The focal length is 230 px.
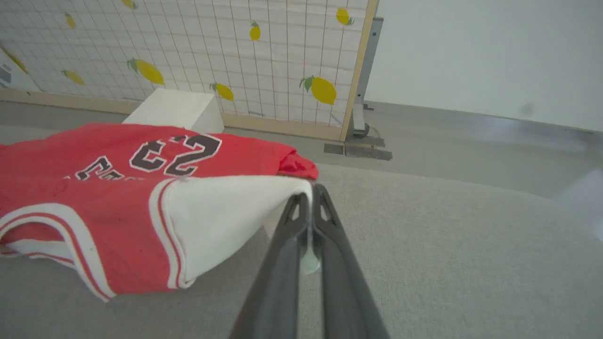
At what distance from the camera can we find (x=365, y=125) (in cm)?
89.0

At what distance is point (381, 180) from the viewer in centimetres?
31.0

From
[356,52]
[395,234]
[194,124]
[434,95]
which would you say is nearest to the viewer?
[395,234]

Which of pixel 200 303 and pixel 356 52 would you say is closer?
pixel 200 303

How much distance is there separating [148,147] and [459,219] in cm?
40.8

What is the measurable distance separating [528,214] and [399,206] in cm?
17.2

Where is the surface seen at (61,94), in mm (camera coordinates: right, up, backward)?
(-1005, 311, -930)

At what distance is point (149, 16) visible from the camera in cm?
64.5

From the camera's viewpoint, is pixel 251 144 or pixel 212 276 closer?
pixel 212 276

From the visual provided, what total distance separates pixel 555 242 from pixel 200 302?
0.391 metres

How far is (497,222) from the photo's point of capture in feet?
0.892

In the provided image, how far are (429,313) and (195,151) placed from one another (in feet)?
1.044

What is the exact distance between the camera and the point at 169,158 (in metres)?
0.306

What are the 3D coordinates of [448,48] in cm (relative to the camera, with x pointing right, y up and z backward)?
(49.5, 40.1, -75.9)

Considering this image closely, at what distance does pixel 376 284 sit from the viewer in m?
0.213

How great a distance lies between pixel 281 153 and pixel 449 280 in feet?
0.770

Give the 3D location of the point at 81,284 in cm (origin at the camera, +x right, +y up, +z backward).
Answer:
(-19.3, -10.2, -19.6)

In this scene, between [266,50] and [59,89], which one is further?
[59,89]

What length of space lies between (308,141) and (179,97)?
488 millimetres

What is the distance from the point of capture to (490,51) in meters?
0.744

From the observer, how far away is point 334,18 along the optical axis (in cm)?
58.4

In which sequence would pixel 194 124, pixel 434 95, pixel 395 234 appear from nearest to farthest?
pixel 395 234, pixel 194 124, pixel 434 95

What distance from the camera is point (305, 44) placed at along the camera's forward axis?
0.644 metres
